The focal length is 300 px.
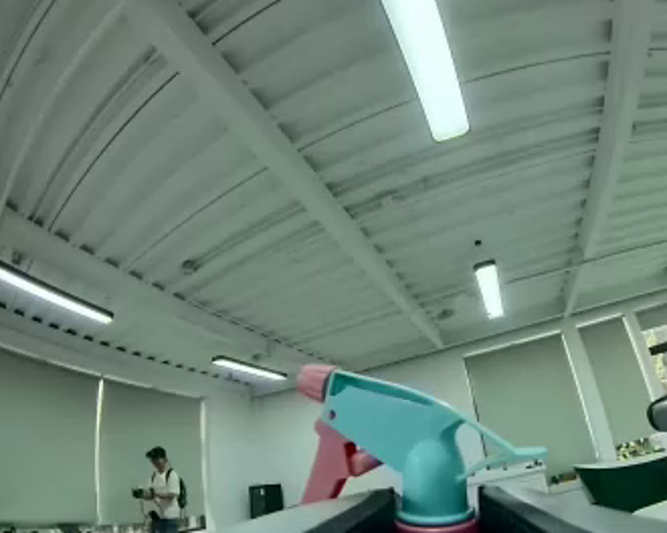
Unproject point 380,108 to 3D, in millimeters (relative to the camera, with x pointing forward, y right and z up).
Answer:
(1670, 220, 882)

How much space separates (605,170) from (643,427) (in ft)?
11.904

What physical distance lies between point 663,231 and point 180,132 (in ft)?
14.461

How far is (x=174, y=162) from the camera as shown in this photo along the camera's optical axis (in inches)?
75.82

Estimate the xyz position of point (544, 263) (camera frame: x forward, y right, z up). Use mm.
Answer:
(2802, 2225, 136)

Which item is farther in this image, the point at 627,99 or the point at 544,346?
the point at 544,346

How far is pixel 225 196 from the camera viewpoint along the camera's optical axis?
2.178 meters

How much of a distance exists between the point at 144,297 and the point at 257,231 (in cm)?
132.6

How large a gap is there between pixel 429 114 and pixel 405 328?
3.109m

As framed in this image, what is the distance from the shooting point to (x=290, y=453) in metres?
4.687

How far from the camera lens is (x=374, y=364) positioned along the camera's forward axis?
184.01 inches

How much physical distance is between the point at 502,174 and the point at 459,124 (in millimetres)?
839

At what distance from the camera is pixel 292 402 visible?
5179 mm

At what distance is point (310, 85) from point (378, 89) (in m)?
0.347

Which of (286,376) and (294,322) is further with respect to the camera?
(286,376)

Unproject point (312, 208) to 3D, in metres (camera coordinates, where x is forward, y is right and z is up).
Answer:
(2.011, -0.136, 0.361)

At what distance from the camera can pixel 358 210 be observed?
2.302m

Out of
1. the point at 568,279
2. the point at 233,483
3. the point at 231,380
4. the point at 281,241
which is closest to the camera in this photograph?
the point at 281,241

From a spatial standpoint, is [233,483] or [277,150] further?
[233,483]

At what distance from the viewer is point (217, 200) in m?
2.193

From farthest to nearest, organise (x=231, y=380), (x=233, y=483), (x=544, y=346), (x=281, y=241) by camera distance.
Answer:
(x=231, y=380), (x=233, y=483), (x=544, y=346), (x=281, y=241)

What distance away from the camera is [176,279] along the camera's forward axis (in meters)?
2.873

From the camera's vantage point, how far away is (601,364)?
9.883ft
